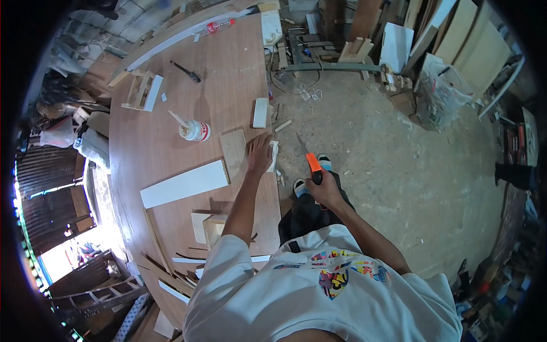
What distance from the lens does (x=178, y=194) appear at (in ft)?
2.374

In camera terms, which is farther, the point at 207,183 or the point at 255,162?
the point at 207,183

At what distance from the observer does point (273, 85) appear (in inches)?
53.39

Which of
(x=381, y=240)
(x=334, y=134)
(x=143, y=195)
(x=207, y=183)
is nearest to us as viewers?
(x=381, y=240)

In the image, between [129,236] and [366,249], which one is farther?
[129,236]

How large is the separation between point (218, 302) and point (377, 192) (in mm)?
1566

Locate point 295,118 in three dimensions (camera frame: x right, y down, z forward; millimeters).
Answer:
(103, -481, 1395)

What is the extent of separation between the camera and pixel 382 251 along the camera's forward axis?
347mm

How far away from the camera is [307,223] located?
53.9 centimetres

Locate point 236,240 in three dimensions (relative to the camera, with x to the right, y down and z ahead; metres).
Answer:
(-0.100, 0.136, 0.348)

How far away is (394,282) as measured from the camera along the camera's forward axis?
0.221m

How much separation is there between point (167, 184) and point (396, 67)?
74.17 inches

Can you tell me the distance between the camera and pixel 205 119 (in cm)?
68.4

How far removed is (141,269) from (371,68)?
8.309 feet

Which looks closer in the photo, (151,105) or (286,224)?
(286,224)

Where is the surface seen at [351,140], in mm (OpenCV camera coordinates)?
(571, -304, 1376)

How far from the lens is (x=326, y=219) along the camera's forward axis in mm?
564

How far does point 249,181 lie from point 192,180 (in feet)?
1.113

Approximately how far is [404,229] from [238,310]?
6.226 ft

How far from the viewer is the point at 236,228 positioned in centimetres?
40.1

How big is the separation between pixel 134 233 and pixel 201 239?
66.0 cm

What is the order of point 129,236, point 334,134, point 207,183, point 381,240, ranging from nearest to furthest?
point 381,240 → point 207,183 → point 129,236 → point 334,134

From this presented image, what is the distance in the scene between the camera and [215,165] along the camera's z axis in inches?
26.79
